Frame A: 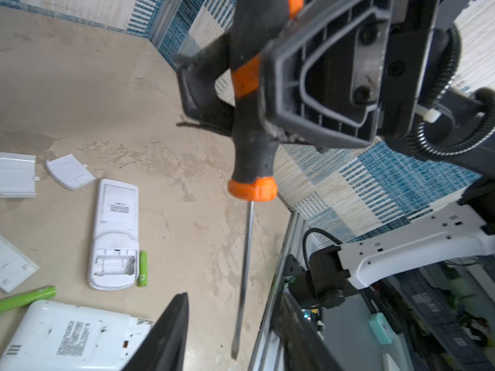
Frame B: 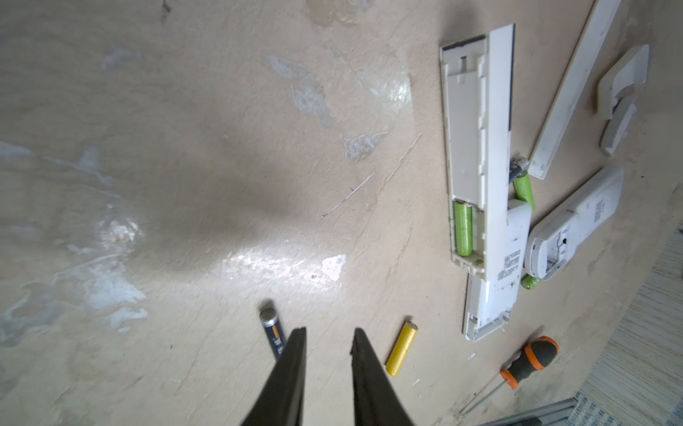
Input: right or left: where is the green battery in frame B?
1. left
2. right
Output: 2. right
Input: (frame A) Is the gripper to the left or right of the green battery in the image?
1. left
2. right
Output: 2. right
